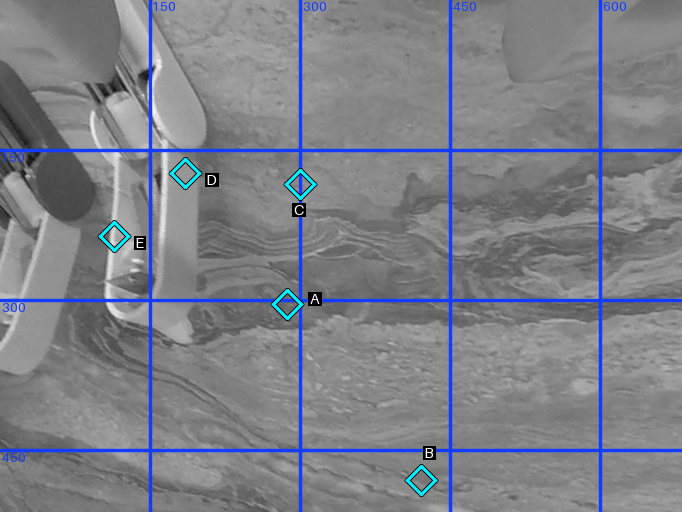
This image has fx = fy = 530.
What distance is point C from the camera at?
18.8 cm.
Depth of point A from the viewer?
22.2 cm.
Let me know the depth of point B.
27.4 cm.
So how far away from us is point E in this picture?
15.5 cm.
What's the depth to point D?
16.2 cm.
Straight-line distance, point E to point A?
8.5 cm.
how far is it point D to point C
4.3 cm.
